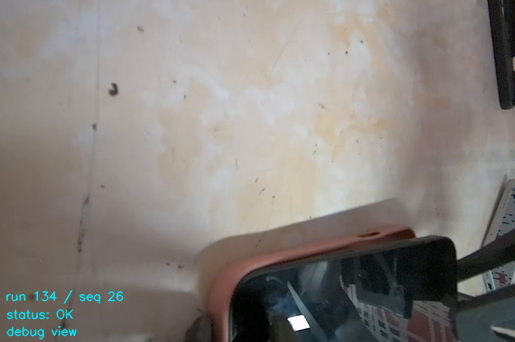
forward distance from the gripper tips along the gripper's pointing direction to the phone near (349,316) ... 0.015 meters.
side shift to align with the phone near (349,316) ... Right by 0.046 meters.
